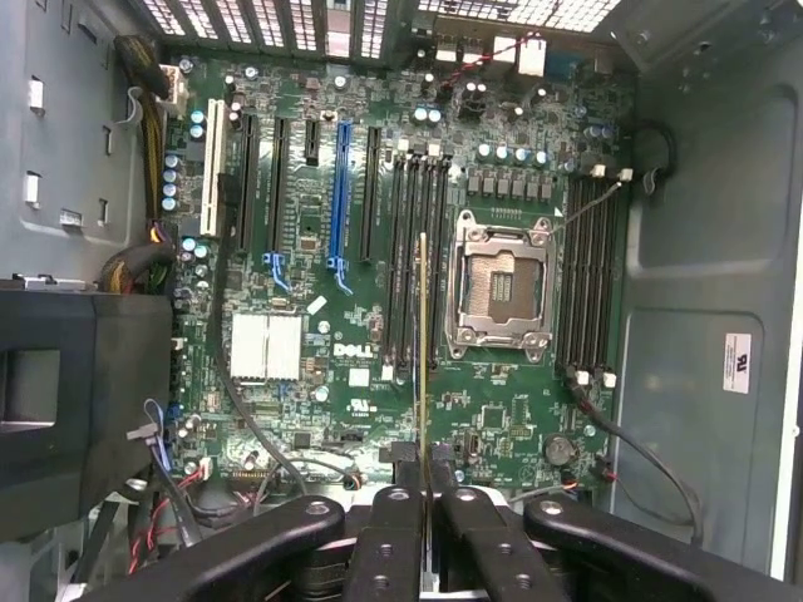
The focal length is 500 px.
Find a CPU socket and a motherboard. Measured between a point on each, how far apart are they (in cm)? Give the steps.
CPU socket: pixel (499, 264), depth ≈ 34.6 cm
Motherboard: pixel (353, 162), depth ≈ 33.4 cm
Difference in the image plane ≈ 12.2 cm
Depth difference = 34.6 - 33.4 = 1.2 cm
Total distance = √(difference in the image plane² + depth difference²) = √(12.2² + 1.2²) = 12.3 cm
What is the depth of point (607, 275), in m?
0.354
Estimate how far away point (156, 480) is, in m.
0.298
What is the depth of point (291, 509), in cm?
9.9
